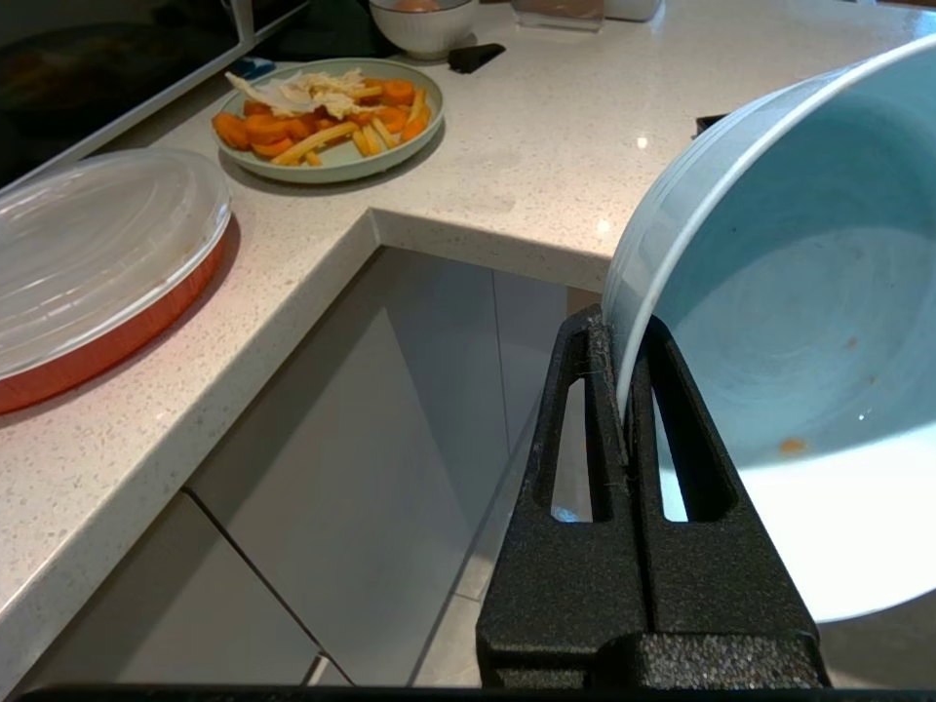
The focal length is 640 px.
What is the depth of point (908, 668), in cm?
103.5
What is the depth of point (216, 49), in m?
0.58
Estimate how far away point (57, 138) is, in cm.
47.1
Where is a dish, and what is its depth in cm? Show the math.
Position in the image: (342, 164)
Edge pixels: (216, 138), (441, 104)
Size in pixels = √((441 - 216)² + (138 - 104)²) = 228 px
True size ≈ 18.8 cm
Depth = focal length × true size / size in pixels = 640 × 18.8 / 228 = 52.8 cm
